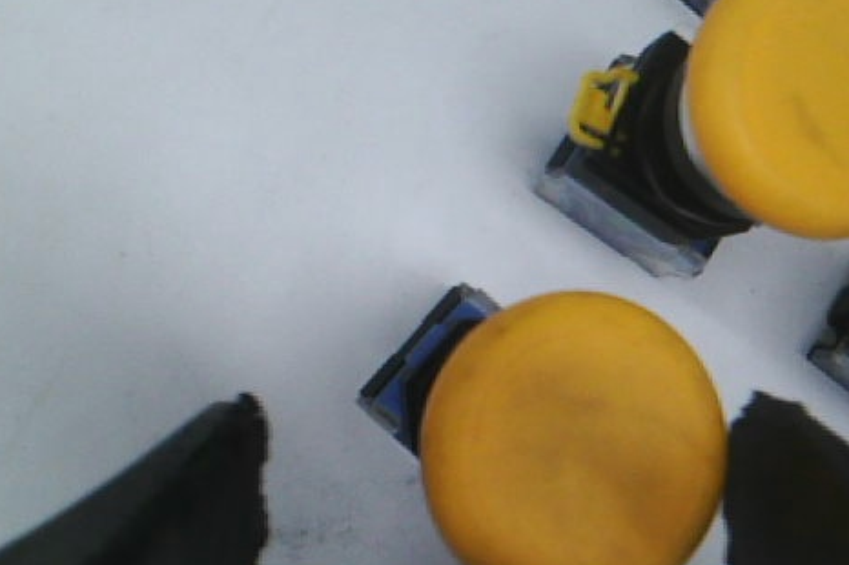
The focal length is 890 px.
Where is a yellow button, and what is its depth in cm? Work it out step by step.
Location: (576, 441)
Opposite edges: (421, 452), (726, 452)
Size in pixels = 726 - 421 = 305 px
Actual size ≈ 3.7 cm
Distance = focal length · actual size / size in pixels = 890 · 3.7 / 305 = 10.8 cm
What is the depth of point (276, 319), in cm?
17.1
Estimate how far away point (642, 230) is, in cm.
16.5
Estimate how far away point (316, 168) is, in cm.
17.5
